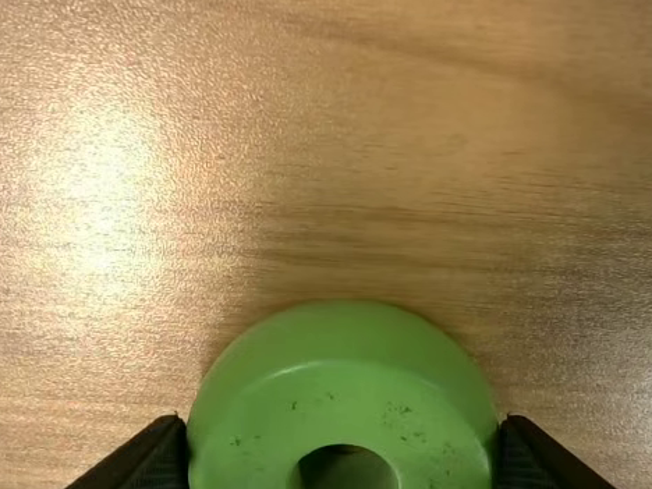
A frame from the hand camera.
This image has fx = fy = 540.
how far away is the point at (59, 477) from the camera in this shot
11.2 cm
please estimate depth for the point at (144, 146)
8.8 cm
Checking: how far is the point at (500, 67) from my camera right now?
8.2 cm
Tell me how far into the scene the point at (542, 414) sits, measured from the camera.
10.2 cm
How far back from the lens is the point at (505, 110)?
8.4 cm
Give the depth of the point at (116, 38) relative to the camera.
8.3 cm
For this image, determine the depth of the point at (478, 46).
8.1 cm
